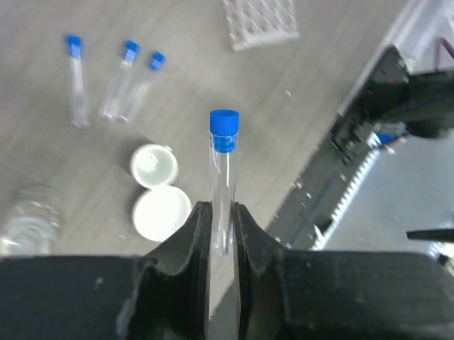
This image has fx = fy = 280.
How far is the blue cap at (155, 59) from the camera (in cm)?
28.0
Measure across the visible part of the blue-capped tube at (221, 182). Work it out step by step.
True span: about 1.2 cm
Opposite edges: (211, 182), (235, 182)
Span in pixels = 235 - 211 = 24 px
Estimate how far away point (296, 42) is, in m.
0.381
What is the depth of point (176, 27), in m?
0.304
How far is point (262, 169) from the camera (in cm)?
39.3
